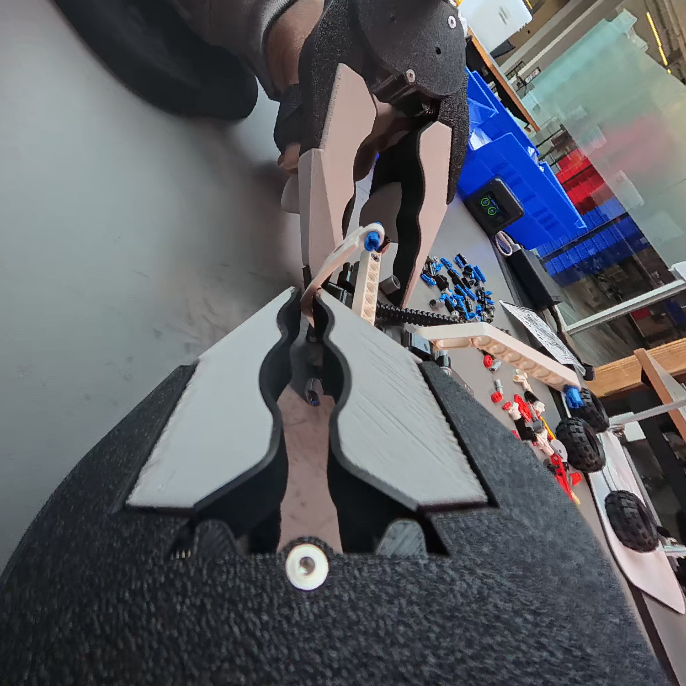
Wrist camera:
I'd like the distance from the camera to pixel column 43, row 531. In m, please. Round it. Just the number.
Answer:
0.06
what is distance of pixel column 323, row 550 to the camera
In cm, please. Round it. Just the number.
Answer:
6
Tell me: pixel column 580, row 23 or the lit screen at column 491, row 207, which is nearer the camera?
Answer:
lit screen at column 491, row 207
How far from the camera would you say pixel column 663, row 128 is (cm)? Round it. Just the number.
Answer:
405
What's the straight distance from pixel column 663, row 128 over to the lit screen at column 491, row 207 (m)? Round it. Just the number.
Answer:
5.02
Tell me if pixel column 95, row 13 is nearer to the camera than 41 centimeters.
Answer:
yes
